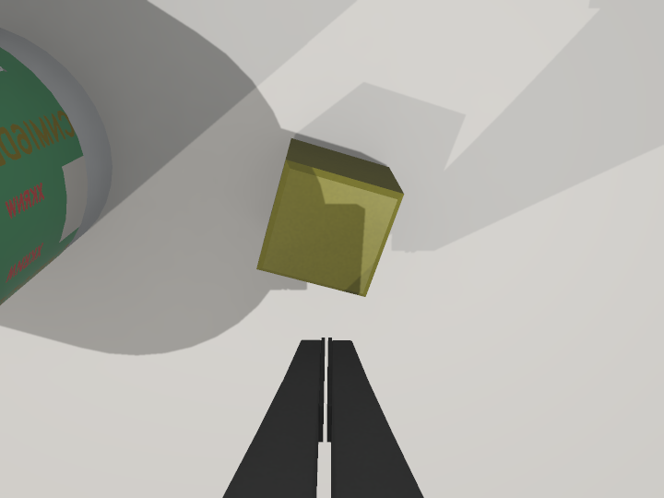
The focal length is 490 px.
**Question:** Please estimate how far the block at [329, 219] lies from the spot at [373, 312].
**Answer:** 49 millimeters

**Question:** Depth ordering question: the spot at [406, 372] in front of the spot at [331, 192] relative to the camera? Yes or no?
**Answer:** no

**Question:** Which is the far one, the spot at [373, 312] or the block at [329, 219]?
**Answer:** the spot at [373, 312]

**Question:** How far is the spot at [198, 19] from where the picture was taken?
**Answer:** 113 millimeters

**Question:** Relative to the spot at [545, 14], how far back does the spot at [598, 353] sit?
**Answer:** 39 millimeters

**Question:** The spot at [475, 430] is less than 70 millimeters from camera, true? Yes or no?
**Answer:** no

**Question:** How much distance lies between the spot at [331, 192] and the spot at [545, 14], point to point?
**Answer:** 67 millimeters

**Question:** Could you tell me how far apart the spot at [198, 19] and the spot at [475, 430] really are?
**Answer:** 147 millimeters

